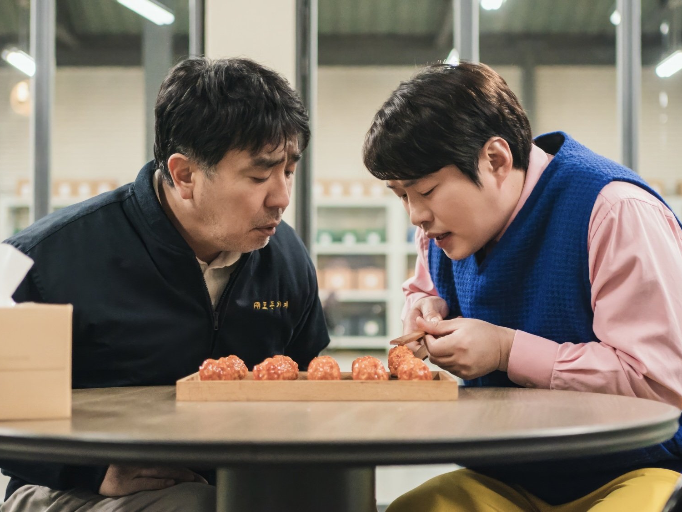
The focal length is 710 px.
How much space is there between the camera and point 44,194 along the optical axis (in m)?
3.35

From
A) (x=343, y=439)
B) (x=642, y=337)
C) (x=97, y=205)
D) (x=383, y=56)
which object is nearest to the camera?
(x=343, y=439)

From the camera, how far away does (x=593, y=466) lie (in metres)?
1.28

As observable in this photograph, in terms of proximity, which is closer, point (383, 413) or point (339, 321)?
point (383, 413)

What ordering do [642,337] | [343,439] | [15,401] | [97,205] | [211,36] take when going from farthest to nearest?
[211,36]
[97,205]
[642,337]
[15,401]
[343,439]

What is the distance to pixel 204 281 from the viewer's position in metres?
1.58

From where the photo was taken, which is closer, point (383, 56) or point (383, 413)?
point (383, 413)

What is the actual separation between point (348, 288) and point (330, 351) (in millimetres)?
1424

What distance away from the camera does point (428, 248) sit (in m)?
1.83

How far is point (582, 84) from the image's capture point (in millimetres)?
6103

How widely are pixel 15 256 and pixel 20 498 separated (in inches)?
25.4

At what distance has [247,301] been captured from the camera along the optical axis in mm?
1682

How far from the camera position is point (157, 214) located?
5.15ft

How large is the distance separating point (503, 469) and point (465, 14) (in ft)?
8.28

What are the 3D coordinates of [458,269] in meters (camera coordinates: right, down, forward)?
(0.28, 0.03, 1.68)

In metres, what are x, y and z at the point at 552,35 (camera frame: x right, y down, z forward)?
(1.55, -1.61, 5.21)

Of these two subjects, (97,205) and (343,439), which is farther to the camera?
(97,205)

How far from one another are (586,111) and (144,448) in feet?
20.7

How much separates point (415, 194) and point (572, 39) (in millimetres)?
4254

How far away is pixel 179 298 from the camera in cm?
157

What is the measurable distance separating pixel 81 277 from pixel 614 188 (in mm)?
1102

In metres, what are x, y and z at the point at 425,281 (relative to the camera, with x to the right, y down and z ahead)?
(0.22, 0.07, 1.87)

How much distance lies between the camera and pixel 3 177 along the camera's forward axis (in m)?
7.14
